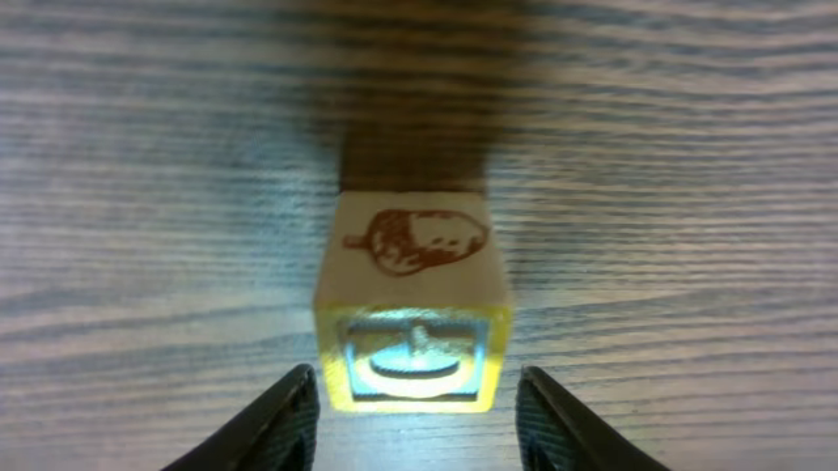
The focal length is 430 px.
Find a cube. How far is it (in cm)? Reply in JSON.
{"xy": [411, 298], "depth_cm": 7.0}
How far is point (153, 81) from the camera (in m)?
0.071
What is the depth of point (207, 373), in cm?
12.2
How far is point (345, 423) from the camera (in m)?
0.141
